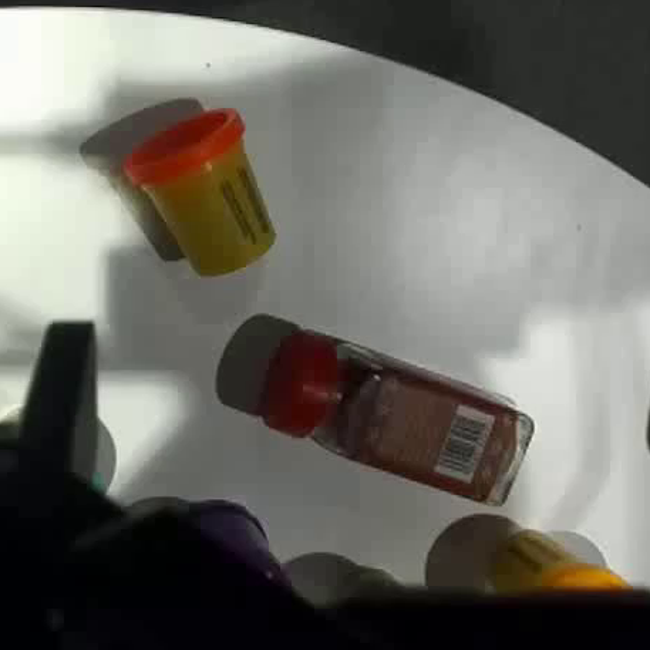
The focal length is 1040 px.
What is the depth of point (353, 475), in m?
0.48
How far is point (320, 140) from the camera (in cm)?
45.0
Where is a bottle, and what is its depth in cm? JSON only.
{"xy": [383, 411], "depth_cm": 43.2}
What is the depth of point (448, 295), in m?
0.47
